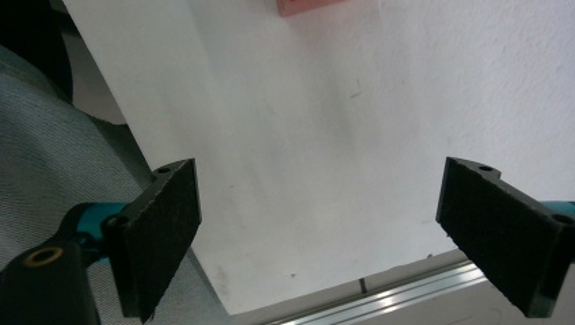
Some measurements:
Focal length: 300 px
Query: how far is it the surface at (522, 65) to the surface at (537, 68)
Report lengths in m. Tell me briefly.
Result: Roughly 0.008 m.
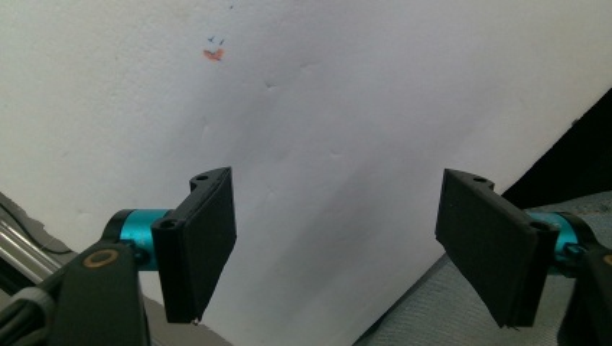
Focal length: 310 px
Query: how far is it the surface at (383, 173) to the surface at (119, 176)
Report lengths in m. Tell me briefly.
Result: Roughly 0.122 m.
